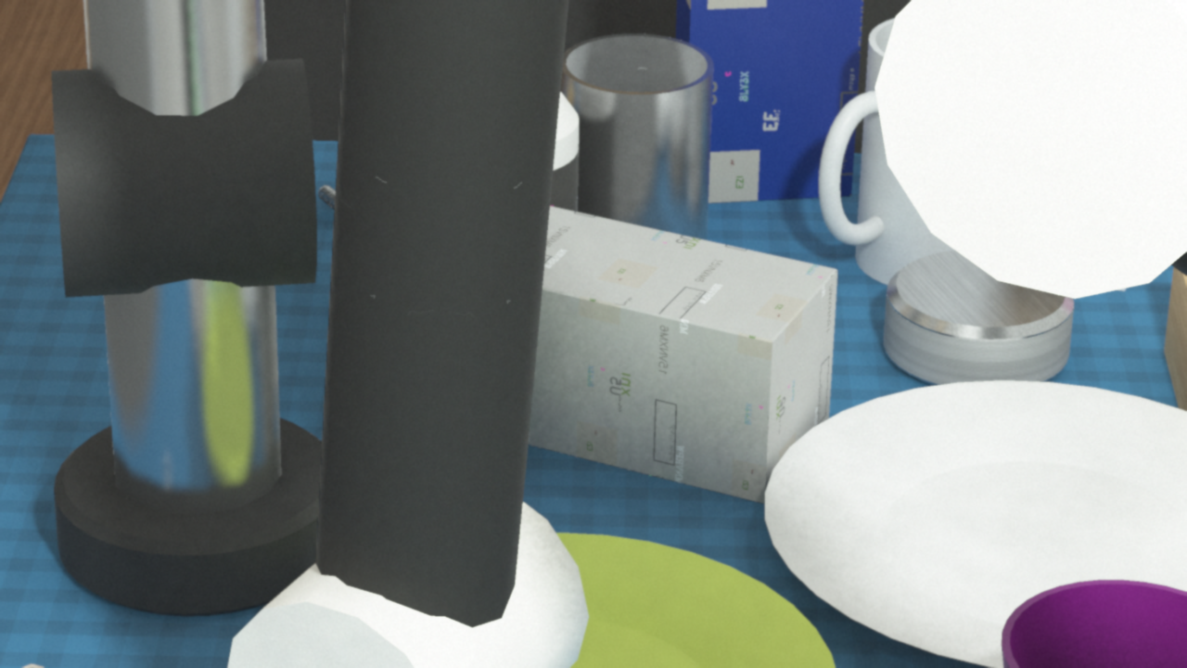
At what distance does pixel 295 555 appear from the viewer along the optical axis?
1.285 metres

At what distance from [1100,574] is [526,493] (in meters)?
0.244

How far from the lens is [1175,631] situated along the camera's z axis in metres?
1.155

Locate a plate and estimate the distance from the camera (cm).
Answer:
[980, 505], 136.0 cm

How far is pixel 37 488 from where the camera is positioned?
1367mm

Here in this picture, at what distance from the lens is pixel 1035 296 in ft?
4.798

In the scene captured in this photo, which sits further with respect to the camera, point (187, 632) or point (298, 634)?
point (187, 632)

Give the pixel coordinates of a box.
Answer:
(678, 353)

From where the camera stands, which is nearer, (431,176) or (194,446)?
(431,176)

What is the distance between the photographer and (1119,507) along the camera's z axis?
4.463 ft

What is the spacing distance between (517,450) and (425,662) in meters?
0.070

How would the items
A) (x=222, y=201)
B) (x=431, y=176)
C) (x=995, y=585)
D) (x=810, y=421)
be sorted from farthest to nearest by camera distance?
(x=810, y=421) > (x=995, y=585) > (x=222, y=201) > (x=431, y=176)

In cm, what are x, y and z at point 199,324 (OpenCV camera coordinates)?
(-15.2, -0.4, 124.4)

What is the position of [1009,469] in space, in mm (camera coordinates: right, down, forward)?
(179, 58, 1386)

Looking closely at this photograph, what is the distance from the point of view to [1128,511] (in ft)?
4.452

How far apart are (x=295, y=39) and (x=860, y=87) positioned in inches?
13.36

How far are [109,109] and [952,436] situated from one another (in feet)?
1.336

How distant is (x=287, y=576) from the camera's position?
1286mm

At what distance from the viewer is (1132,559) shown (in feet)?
4.341
